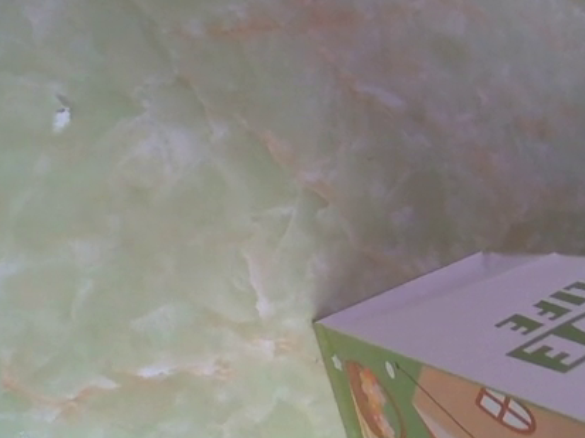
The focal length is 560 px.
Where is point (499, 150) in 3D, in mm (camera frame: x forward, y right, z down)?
(311, 118, -39)

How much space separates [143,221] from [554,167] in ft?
0.78

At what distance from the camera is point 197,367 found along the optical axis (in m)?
0.25

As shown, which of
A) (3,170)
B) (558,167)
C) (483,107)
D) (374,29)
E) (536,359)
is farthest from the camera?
(558,167)

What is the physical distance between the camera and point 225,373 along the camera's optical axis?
0.26 meters

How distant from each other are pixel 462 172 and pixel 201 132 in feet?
0.47

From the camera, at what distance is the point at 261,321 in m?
0.26

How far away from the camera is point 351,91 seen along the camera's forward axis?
0.28m

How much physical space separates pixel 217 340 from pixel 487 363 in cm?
13.1

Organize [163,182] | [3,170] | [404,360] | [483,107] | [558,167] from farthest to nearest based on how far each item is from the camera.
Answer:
[558,167] > [483,107] > [163,182] > [3,170] > [404,360]

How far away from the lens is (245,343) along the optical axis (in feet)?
0.85

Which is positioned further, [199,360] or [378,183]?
[378,183]

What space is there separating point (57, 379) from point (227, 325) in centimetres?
7.3

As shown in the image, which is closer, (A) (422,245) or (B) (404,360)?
(B) (404,360)

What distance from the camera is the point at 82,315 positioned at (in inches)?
9.21

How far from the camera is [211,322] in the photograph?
0.829 feet

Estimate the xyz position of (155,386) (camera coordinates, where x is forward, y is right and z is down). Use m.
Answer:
(0.244, -0.060, 0.073)

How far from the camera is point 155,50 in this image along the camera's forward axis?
24.6cm

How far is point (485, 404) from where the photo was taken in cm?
15.2

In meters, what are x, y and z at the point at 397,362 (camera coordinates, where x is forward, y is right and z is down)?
(0.196, 0.038, 0.052)

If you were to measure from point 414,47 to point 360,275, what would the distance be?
0.12 meters

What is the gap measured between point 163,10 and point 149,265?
108 mm
